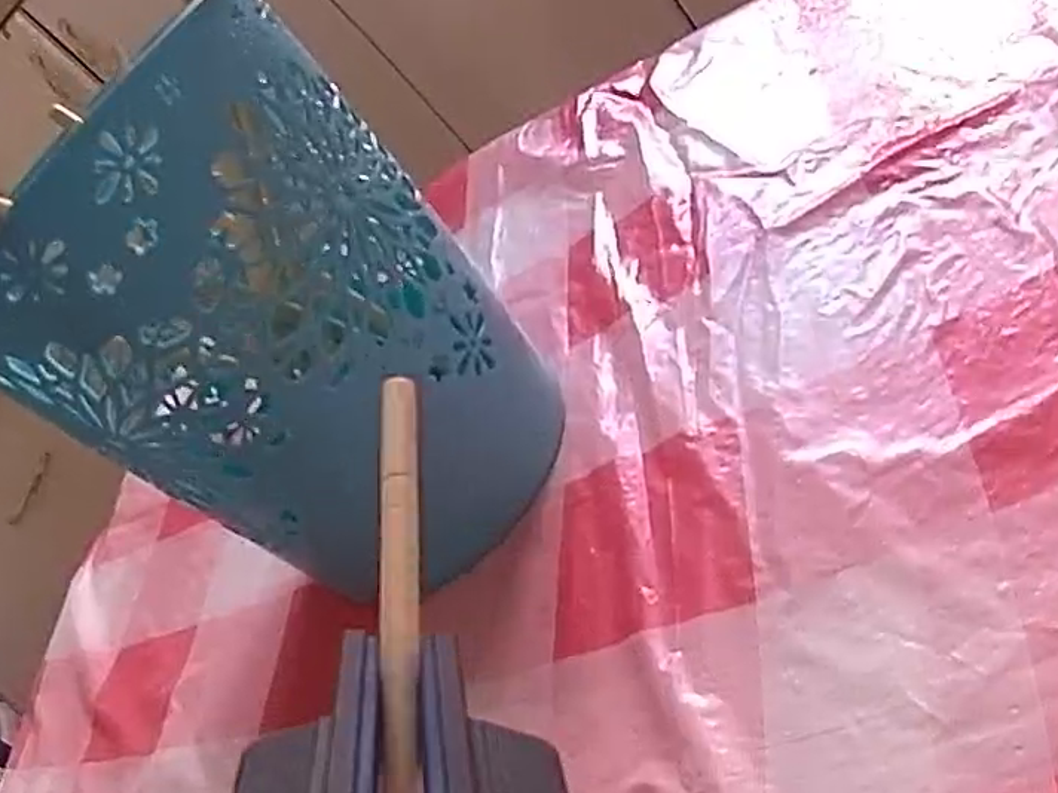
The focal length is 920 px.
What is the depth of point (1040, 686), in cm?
12.9
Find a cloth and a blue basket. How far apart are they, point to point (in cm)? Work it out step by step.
Cloth: at (1033, 533), depth ≈ 14.7 cm
Blue basket: at (207, 278), depth ≈ 19.7 cm
Difference across the image ≈ 17.5 cm
Depth difference = 19.7 − 14.7 = 5.0 cm
Straight-line distance = √(difference across the image² + depth difference²) = √(17.5² + 5.0²) = 18.2 cm
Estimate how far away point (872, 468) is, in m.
0.185
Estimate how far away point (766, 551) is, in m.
0.194
